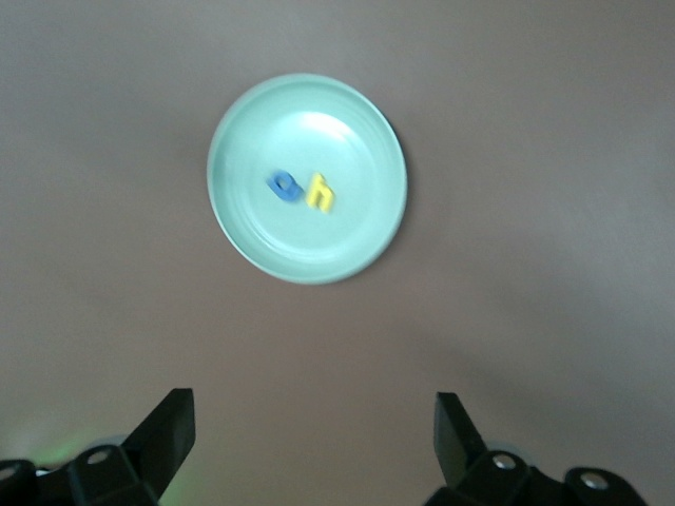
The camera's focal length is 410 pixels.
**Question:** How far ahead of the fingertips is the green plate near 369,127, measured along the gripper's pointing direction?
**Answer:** Approx. 24.4 centimeters.

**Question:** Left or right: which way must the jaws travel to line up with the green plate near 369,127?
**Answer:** Right.

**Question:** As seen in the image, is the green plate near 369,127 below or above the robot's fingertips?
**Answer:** Above.

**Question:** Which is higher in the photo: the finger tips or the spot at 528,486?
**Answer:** The finger tips.

